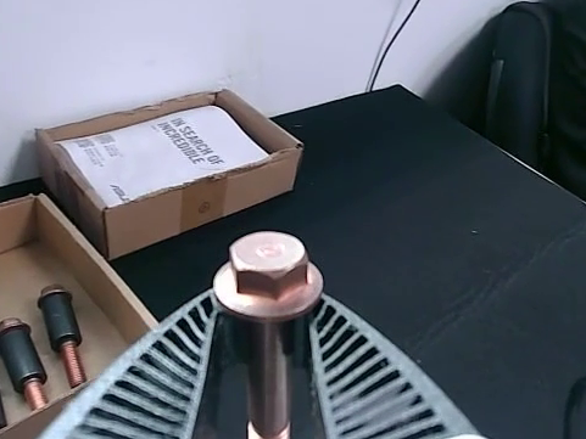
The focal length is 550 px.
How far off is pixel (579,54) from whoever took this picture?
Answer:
32.4 in
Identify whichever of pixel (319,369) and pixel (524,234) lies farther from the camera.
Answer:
pixel (524,234)
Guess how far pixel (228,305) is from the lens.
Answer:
4.5 in
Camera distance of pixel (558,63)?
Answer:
33.6 in
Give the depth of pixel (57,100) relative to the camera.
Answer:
17.4 in
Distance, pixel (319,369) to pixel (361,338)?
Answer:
0.4 in
